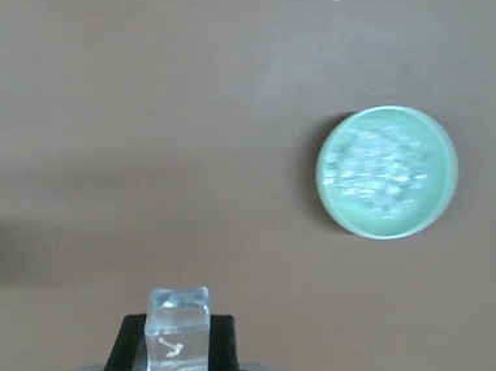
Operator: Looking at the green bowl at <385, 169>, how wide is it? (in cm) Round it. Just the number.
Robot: 14
